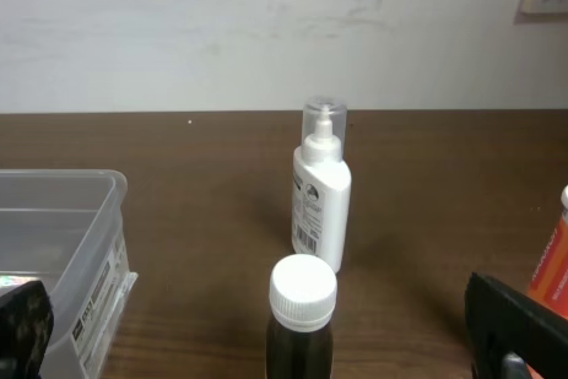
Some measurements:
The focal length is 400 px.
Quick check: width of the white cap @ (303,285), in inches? To fit around the white cap @ (303,285), the fingers should spread 1.1 inches.
